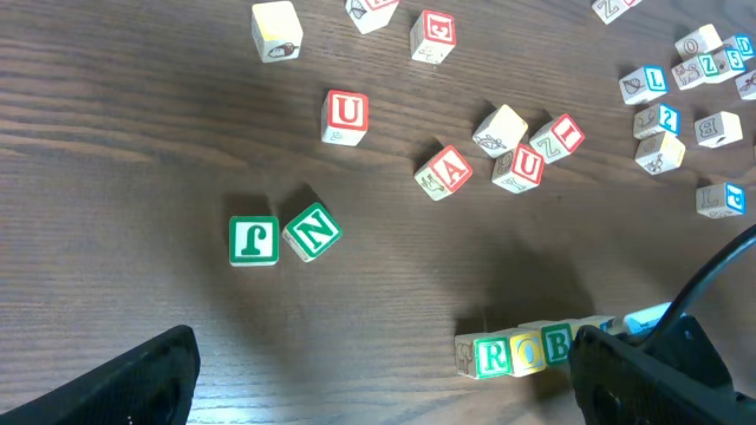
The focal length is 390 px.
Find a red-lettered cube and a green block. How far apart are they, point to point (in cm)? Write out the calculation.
Red-lettered cube: at (345, 113), depth ~ 28.6 cm
Green block: at (253, 230), depth ~ 24.9 cm
Gap across the image ~ 10.2 cm
Depth gap = 28.6 - 24.9 = 3.7 cm
Total distance = sqrt(gap across the image**2 + depth gap**2) = sqrt(10.2**2 + 3.7**2) = 10.9 cm
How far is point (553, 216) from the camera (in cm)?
37.0
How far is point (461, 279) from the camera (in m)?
0.324
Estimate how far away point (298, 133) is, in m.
0.303
